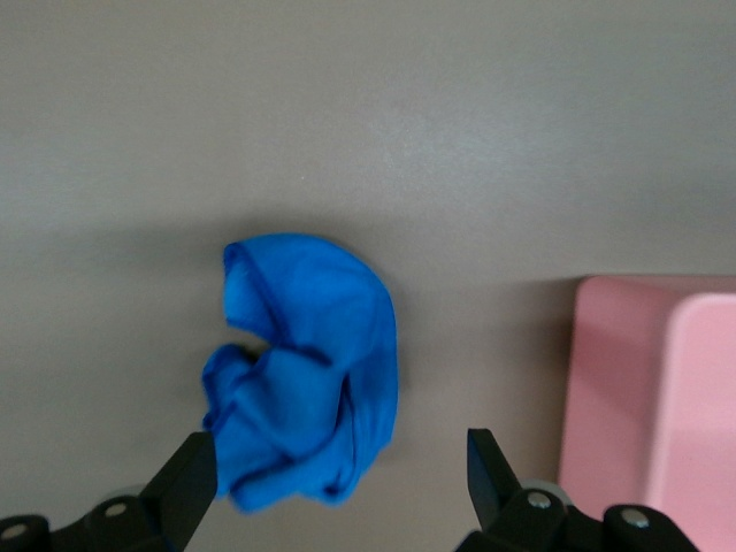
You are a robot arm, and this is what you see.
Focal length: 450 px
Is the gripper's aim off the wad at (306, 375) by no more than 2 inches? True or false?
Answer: true
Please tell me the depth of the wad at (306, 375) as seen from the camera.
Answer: ~9.6 inches
